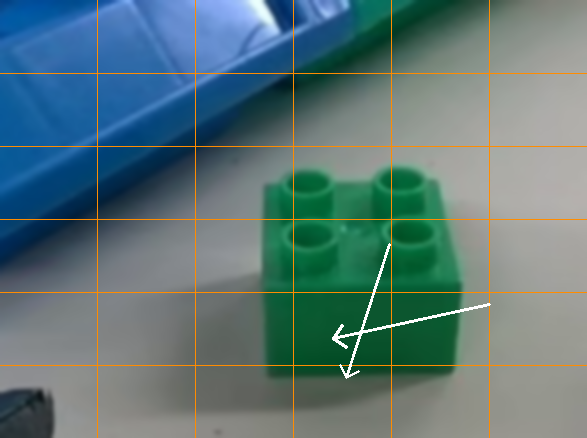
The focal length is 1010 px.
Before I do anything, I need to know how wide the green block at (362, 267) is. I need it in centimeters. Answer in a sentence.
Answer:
From the image, the width of the green block at (362, 267) is estimated at 3.1 centimetres.
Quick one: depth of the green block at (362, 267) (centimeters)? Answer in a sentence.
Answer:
The camera depth at the green block at (362, 267) is 16.1 centimetres.
